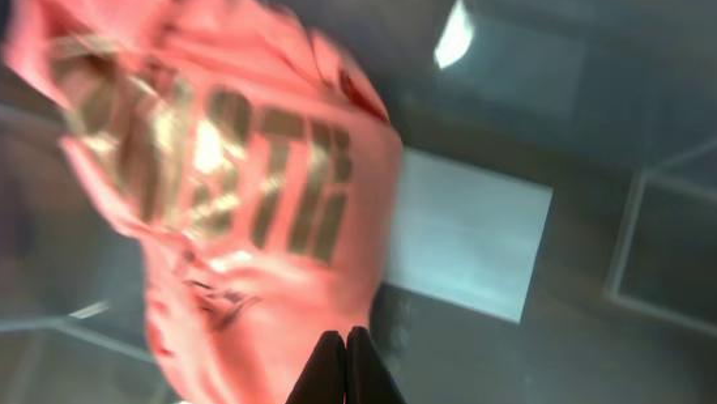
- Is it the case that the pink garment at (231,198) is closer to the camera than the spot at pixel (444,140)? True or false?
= true
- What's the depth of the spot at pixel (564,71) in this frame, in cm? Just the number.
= 23.7
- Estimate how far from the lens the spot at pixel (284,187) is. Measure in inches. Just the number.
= 7.6
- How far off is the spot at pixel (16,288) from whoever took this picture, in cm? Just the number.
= 22.3
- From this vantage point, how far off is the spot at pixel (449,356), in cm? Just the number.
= 21.8
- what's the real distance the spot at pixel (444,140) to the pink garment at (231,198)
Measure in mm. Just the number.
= 115
